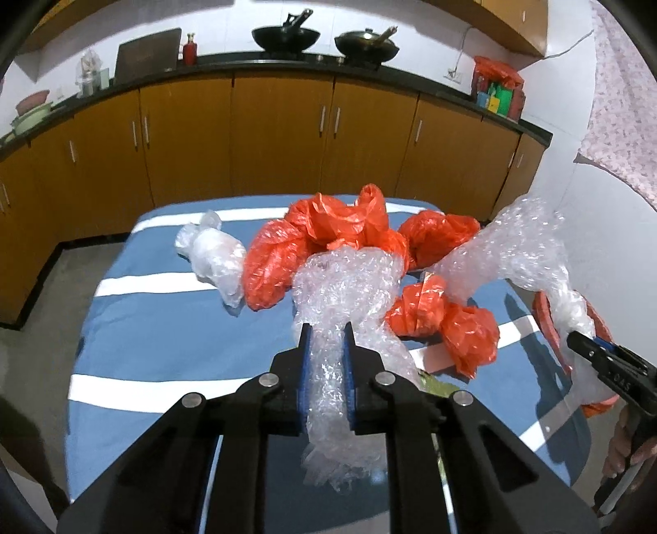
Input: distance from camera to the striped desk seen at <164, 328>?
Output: about 19.7 centimetres
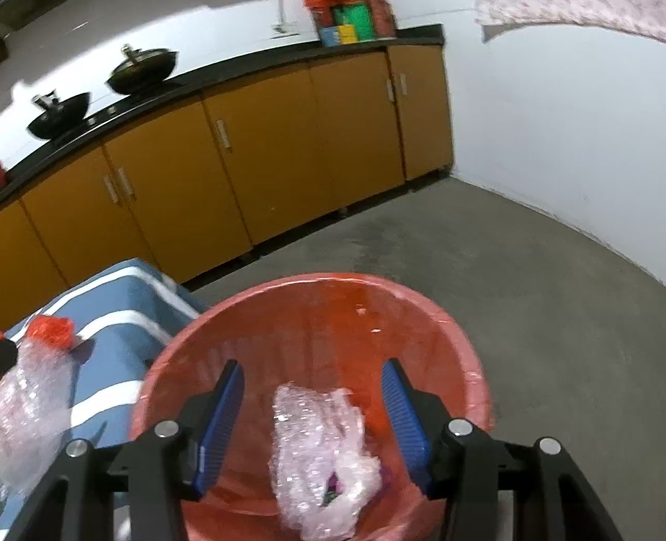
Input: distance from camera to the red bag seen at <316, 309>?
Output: about 33.5 centimetres
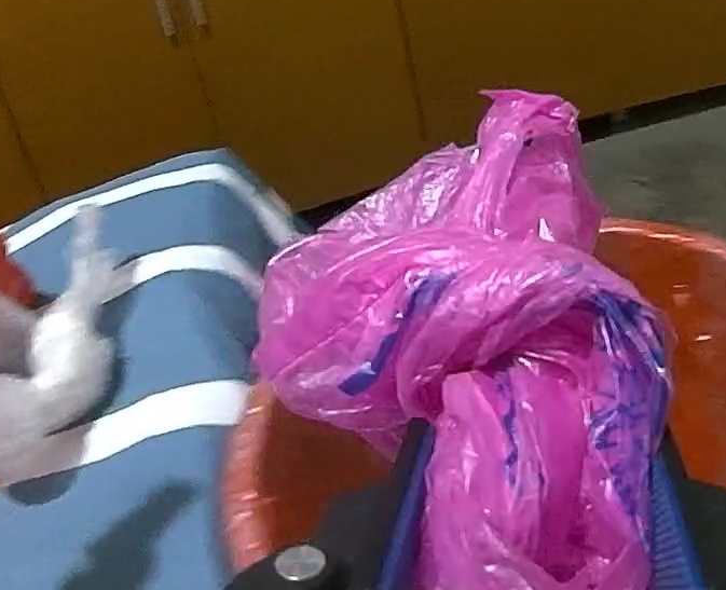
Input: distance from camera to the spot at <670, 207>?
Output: about 111.5 centimetres
